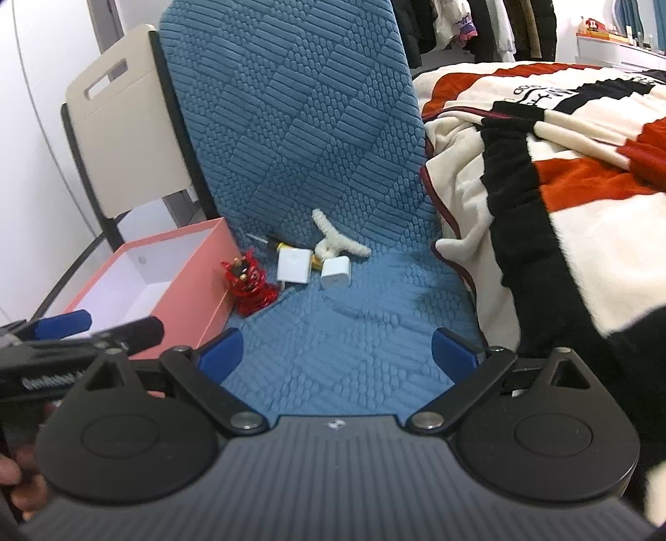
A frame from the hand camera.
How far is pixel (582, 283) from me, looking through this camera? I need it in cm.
Roughly 15.4 cm.
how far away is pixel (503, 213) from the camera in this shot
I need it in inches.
Roughly 10.2 in.
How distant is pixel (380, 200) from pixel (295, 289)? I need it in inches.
Roughly 7.6 in.
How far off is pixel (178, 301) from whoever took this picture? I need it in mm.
Roughly 368 mm.
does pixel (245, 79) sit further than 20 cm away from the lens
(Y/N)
Y.
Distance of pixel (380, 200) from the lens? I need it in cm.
Roughly 48.0 cm.
